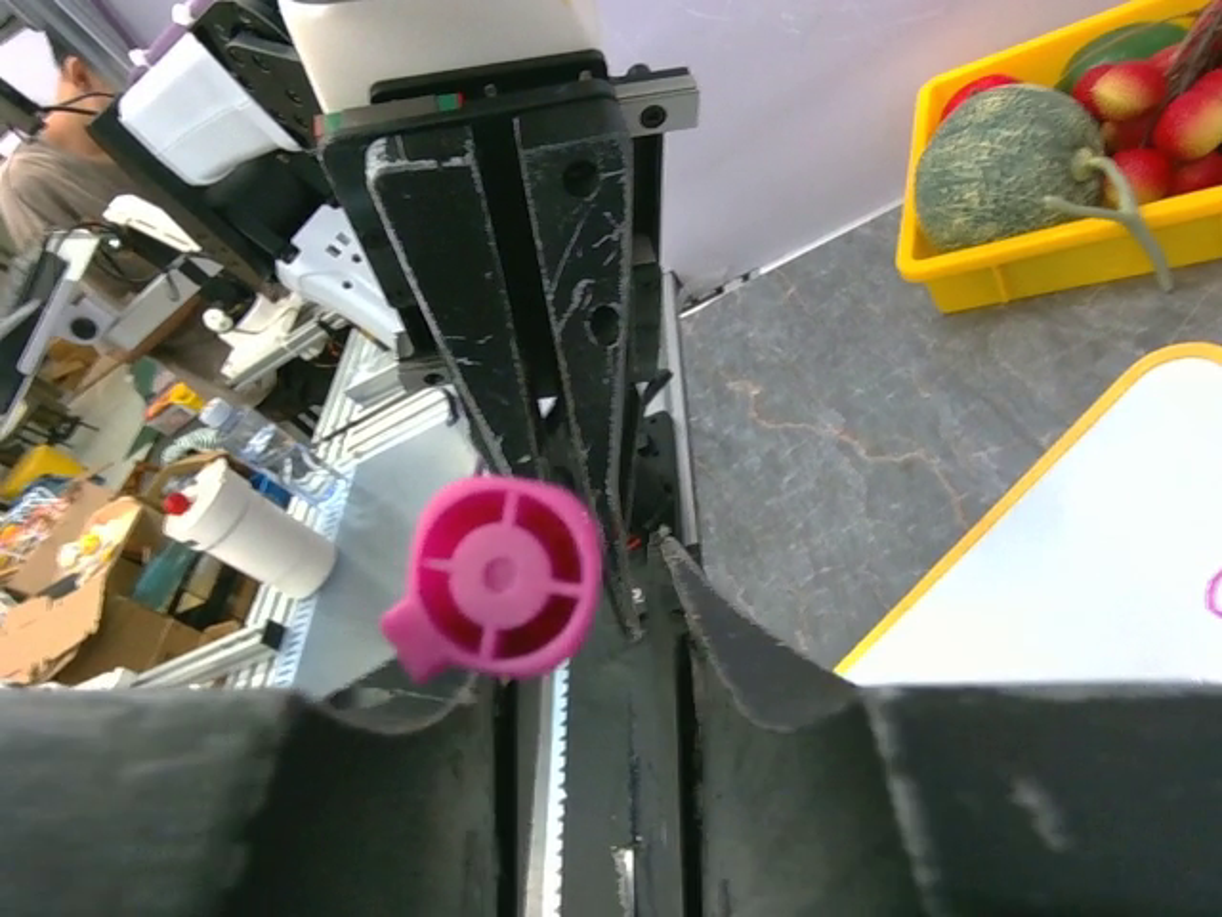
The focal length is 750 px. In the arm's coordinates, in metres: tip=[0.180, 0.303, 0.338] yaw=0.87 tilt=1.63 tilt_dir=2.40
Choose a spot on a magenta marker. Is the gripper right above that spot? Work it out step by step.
Magenta marker: at (506, 558)
Spot straight below the gripper: (958, 897)
Gap right in the image ~ 0.021 m, ignoring height (the point only appears left of the landing spot because of the viewpoint)
Gap up in the image ~ -0.041 m, ignoring height (the point only appears above the landing spot because of the viewpoint)
Image right, in the arm's axes = (cos(yaw), sin(yaw)) = (cos(0.87), sin(0.87)) = (0.645, 0.764)
Image up, in the arm's axes = (-sin(yaw), cos(yaw)) = (-0.764, 0.645)
Move = gap right * image right + gap up * image up = 0.021 * (0.645, 0.764) + (-0.041) * (-0.764, 0.645) = (0.045, -0.010) m
New position = tip + move = (0.180, 0.303) + (0.045, -0.010) = (0.225, 0.293) m
Distance to move = sqrt(0.045**2 + (-0.010)**2) = 0.046 m
Lined up (within 0.02 m)? 0.046 >= 0.02, so no
